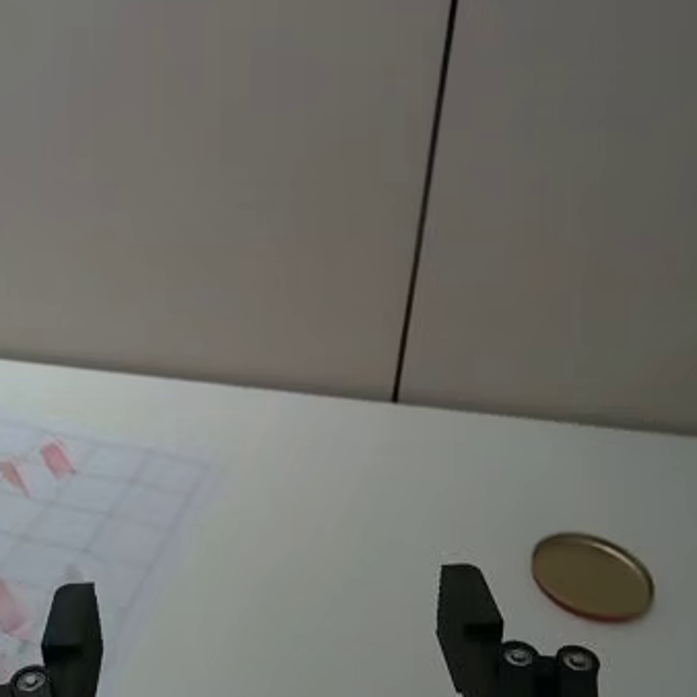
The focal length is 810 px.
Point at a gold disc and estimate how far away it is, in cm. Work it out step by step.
Location: (590, 576)
Opposite edges: (532, 557), (651, 597)
Size in the image = sqrt((651 - 532)**2 + (597 - 557)**2) = 126 px
Actual size ~ 6.9 cm
Depth = focal length * actual size / size in the image = 810 * 6.9 / 126 = 44.4 cm
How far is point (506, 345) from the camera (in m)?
0.58
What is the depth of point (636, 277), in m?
0.55
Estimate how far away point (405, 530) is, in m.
0.49
